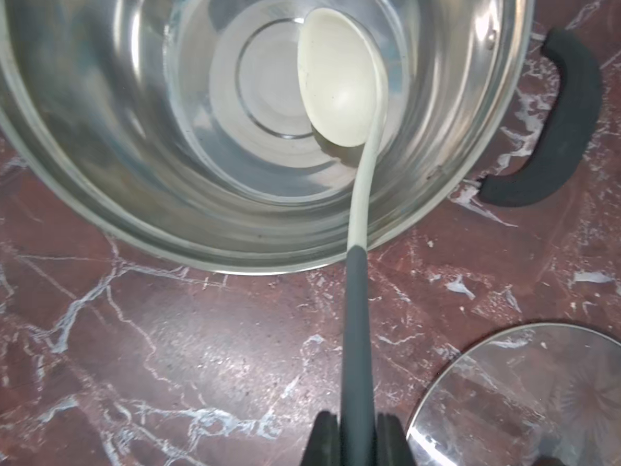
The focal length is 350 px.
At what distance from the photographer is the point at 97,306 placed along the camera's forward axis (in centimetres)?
30.2

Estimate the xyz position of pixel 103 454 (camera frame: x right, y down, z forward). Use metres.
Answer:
(-0.158, 0.162, 0.304)

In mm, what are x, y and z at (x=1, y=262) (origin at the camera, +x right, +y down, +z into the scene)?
(-231, 21, 308)

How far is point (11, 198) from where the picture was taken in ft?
1.005

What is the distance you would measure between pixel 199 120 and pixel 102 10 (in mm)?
80

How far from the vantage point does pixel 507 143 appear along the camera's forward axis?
267 mm

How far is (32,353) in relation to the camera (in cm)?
30.7

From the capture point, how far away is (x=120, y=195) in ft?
0.628

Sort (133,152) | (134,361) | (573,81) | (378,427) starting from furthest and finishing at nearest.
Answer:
(134,361) > (133,152) > (573,81) > (378,427)

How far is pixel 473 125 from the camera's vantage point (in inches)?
6.45

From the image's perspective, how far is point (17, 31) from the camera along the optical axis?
190 mm

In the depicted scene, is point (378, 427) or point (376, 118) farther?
point (376, 118)

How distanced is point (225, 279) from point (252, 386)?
8.2 cm

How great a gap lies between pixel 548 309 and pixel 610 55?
204 millimetres

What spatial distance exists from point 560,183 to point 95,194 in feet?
0.722

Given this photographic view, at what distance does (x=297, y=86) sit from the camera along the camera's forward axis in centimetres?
28.1
